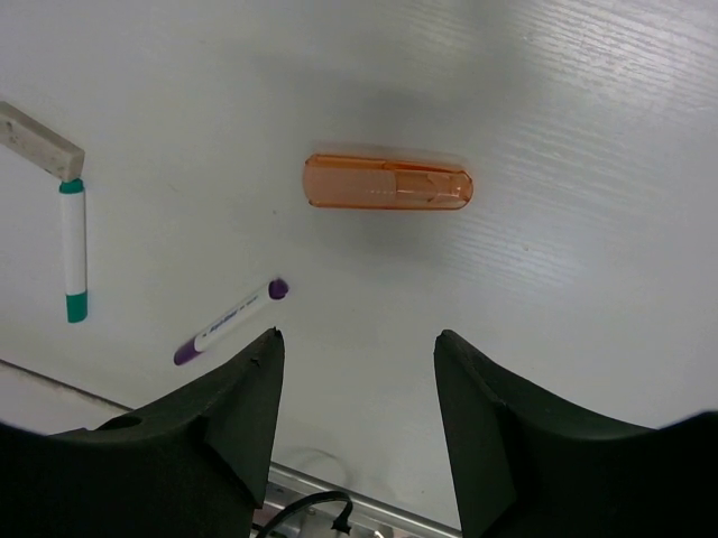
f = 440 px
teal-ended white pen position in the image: (73, 252)
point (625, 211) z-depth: 20.8 cm
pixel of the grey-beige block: (39, 140)
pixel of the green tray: Not in frame
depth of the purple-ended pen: 29.7 cm
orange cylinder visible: True
